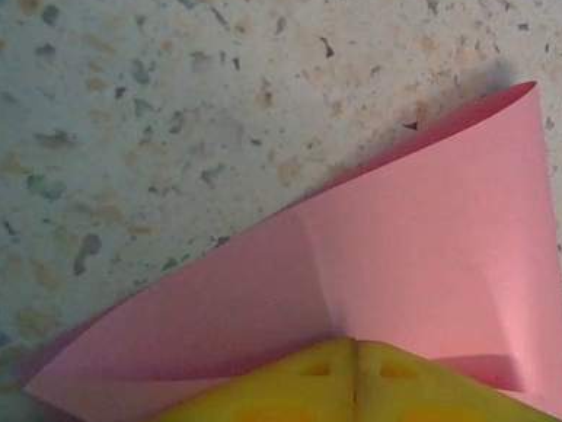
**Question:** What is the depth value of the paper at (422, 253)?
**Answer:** About 0.100m from the camera.

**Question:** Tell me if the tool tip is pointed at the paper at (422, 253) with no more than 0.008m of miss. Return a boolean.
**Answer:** false

